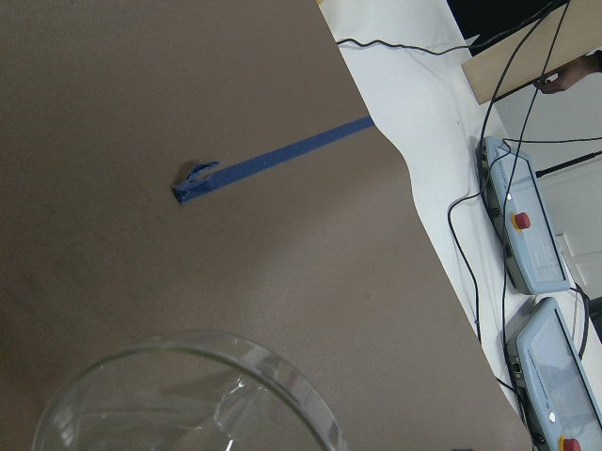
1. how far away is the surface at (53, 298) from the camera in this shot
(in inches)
Looks like 7.2 in.
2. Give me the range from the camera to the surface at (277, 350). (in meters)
Roughly 0.253 m from the viewpoint.
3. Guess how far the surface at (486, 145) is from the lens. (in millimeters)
It's 790 mm away.
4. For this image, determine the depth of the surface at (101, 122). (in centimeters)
About 21.9 cm.
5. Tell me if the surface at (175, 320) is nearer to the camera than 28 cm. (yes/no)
yes
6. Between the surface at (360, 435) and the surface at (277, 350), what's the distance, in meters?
Just about 0.085 m.
